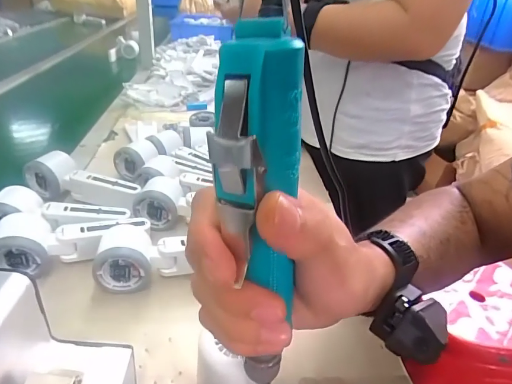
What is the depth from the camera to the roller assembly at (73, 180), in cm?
51.2
